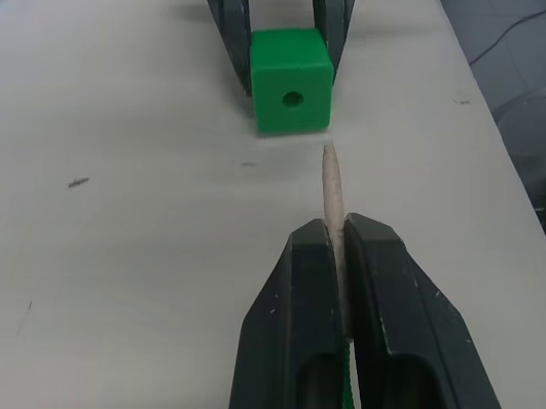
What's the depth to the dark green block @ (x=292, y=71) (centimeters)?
Roughly 14.0 cm from the viewpoint.
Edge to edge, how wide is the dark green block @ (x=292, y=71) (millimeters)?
Close to 29 mm.
